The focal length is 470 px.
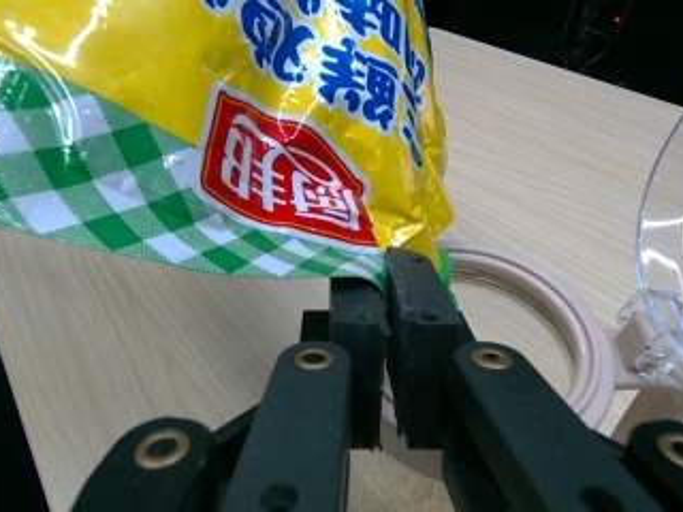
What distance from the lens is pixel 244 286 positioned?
27.9 cm

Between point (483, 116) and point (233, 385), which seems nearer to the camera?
point (233, 385)

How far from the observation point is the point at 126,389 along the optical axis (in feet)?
0.749

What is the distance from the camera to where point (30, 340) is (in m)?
0.250

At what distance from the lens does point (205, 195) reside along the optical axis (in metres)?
0.091

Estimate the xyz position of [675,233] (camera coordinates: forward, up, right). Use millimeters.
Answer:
(130, 6, 94)

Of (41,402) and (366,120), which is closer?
(366,120)

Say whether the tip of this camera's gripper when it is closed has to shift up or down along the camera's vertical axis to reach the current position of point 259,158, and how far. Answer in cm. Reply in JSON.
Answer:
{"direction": "up", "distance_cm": 2.7}

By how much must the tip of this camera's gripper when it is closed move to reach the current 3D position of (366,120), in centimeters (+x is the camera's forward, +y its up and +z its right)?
(0.5, 4.1, -0.1)

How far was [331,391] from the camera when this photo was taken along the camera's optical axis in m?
0.064

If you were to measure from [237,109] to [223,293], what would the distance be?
194 mm

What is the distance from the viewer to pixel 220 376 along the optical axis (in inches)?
9.20

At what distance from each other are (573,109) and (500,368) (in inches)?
18.58

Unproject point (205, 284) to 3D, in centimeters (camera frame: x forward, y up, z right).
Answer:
(28.2, -1.8, -8.3)

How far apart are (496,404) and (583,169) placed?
37.5 cm

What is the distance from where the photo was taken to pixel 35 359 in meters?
0.241

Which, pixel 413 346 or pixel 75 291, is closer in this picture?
pixel 413 346

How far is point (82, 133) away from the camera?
3.13 inches

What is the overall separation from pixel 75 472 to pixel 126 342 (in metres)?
0.069

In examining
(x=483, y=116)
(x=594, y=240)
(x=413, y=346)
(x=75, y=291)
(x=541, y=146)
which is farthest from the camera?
(x=483, y=116)

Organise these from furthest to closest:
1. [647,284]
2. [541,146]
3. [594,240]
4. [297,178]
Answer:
1. [541,146]
2. [594,240]
3. [647,284]
4. [297,178]

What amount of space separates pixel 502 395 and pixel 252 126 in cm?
7.1

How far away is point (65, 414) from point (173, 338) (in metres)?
0.061

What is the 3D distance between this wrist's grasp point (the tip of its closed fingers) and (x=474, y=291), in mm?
68

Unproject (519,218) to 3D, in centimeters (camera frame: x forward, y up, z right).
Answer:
(33.0, 2.7, 12.6)

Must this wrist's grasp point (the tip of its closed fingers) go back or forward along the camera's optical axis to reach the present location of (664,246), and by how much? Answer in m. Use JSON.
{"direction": "forward", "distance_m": 0.018}

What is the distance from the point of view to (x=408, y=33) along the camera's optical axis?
0.140m
